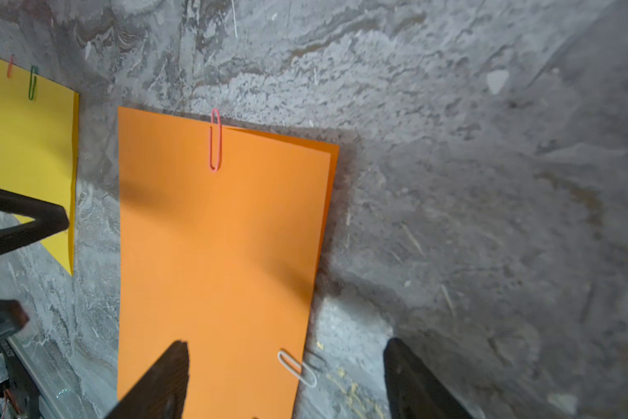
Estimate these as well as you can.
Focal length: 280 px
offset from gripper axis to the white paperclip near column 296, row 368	0.3 centimeters right, 3.3 centimeters down
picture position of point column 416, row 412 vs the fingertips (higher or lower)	lower
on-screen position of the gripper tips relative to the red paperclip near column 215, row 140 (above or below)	below
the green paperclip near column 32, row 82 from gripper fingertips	31.5 centimeters
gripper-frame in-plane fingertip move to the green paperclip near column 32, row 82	23.2 centimeters left, 6.2 centimeters up
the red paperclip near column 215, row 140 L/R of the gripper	left
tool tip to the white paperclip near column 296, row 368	3.8 centimeters
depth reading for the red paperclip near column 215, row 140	13.8 centimeters
